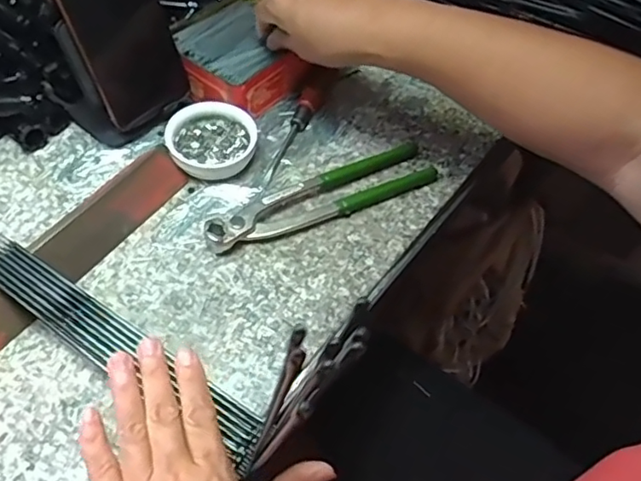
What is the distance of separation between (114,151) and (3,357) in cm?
19.1

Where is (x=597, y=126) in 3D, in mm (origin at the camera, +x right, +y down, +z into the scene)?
(182, -75, 384)

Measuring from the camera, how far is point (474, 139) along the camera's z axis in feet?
1.779

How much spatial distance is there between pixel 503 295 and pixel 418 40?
2.316 ft

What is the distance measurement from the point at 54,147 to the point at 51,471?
10.65 inches

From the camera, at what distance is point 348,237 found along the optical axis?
1.519 ft

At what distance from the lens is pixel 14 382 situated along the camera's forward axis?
0.373m

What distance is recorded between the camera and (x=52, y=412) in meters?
0.364

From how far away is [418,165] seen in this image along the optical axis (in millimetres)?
518

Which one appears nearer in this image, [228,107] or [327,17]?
[327,17]

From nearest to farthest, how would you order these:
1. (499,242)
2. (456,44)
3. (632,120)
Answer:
(632,120), (456,44), (499,242)

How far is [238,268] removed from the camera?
43.7 cm

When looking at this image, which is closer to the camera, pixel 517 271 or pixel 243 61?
pixel 243 61

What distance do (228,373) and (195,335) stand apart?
0.037 metres

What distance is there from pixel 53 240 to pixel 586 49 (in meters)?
0.408

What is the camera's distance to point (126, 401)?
329mm

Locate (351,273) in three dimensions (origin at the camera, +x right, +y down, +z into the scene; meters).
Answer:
(0.024, 0.025, 0.444)

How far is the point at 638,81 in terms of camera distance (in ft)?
1.232

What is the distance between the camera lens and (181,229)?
453 mm

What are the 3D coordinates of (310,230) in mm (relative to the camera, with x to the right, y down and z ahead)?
(-8, -8, 462)

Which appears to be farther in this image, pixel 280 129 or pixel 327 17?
pixel 280 129

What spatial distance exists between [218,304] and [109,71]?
0.490 m

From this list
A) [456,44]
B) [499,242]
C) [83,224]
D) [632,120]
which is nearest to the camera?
[632,120]
